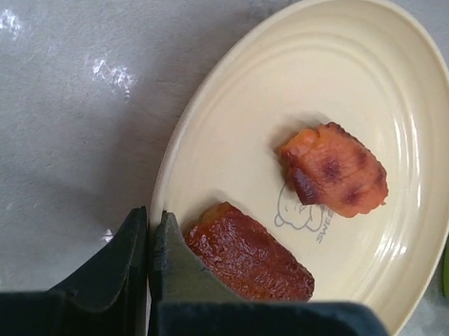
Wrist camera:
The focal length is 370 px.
After applying np.flipud to the image, which would appear higher, the orange pc @ (335,170) or the dark-brown pc @ (249,253)?
Answer: The dark-brown pc.
A scanner reads this picture one horizontal line at a time, beginning with the bottom line. Which of the dark-brown pc @ (249,253) or the orange pc @ (335,170) does it reach first?
Answer: The dark-brown pc.
